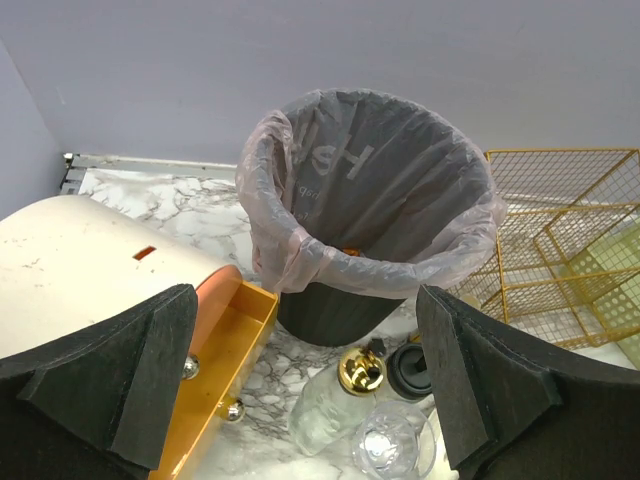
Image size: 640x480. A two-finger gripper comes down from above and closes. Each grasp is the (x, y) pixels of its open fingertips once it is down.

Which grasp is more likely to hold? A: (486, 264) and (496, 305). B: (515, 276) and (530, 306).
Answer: B

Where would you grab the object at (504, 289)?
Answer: [[489, 255], [512, 318]]

